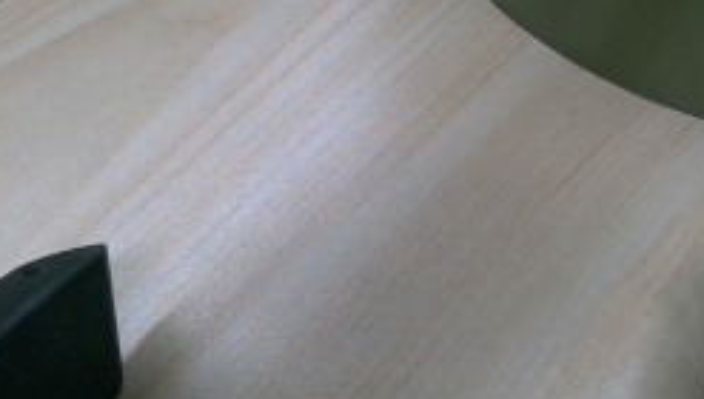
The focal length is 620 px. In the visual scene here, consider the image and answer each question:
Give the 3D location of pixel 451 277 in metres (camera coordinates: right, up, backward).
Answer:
(0.017, -0.013, -0.104)

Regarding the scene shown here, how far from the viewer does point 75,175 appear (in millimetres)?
115

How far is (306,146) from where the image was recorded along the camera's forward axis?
0.12m

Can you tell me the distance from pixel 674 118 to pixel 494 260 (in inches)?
1.90

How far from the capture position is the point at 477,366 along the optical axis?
97 mm

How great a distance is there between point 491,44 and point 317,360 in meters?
0.07

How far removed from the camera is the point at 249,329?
0.330ft

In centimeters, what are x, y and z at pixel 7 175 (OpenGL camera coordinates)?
(-6.4, 0.4, -11.5)

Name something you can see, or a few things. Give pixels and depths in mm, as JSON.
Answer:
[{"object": "pale wooden table", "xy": [229, 141], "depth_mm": 118}]

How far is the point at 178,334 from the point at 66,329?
0.03 metres

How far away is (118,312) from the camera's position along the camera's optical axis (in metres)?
0.10

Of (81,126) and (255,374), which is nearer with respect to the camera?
(255,374)

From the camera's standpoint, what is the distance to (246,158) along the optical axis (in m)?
0.12

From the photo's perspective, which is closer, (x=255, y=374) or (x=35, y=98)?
(x=255, y=374)

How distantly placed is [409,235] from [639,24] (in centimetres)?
5.4

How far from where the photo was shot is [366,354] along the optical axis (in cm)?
9.8

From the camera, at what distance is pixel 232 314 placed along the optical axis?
102mm
